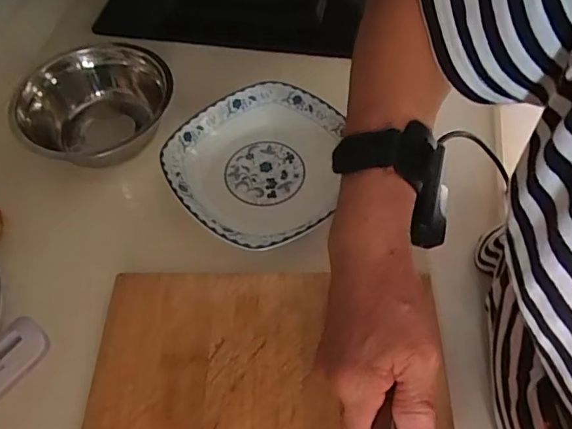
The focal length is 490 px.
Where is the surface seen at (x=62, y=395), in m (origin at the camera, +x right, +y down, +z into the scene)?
(-0.225, 0.182, 0.487)

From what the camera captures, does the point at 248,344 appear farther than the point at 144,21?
No

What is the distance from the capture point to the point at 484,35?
0.252 m

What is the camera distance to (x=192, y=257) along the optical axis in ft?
1.671

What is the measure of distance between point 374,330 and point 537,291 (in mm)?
81

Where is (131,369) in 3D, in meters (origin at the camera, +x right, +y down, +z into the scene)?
(-0.125, 0.125, 0.391)

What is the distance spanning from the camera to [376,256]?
0.271 meters

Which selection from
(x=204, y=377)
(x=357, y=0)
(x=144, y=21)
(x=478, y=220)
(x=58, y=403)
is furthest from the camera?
(x=357, y=0)

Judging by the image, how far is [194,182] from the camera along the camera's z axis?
0.491 meters

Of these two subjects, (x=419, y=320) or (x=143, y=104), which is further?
(x=143, y=104)

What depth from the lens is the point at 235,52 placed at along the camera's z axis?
634 millimetres

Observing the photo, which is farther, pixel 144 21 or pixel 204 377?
pixel 144 21

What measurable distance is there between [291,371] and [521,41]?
0.911 ft

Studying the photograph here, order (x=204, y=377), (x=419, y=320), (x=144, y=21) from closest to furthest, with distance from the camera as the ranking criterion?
(x=419, y=320) < (x=204, y=377) < (x=144, y=21)

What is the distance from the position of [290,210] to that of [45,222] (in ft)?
0.884

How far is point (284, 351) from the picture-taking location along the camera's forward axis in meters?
0.394

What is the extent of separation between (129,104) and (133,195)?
0.111 metres

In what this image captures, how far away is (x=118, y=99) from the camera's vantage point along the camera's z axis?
0.583 metres

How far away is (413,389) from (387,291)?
5.1cm

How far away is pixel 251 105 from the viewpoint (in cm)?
54.6

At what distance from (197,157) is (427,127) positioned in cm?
27.7

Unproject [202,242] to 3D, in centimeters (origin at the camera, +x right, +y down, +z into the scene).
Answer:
(-8.6, 2.9, 50.4)

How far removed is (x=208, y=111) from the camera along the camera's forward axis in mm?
527
